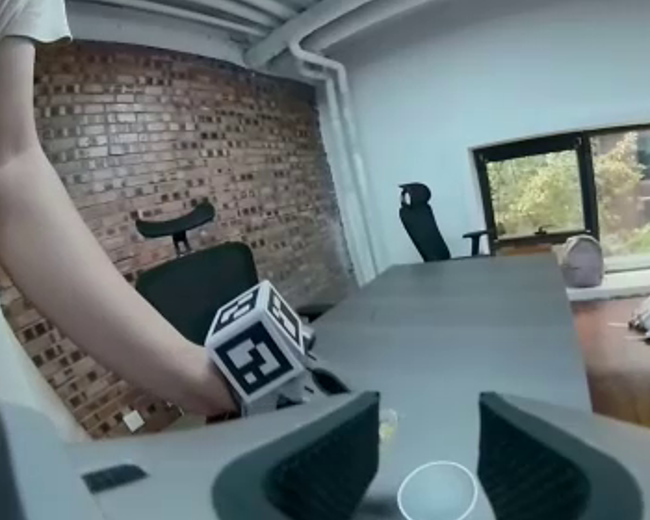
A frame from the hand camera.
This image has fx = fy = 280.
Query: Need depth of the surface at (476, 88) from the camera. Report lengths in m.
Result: 1.690 metres
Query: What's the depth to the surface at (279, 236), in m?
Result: 2.274 metres
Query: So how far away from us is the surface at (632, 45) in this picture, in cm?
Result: 84.3 centimetres
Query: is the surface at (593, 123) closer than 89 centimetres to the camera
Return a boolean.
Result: false
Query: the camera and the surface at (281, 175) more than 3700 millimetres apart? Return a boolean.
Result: false
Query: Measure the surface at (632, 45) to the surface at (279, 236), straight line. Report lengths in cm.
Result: 305.7 centimetres
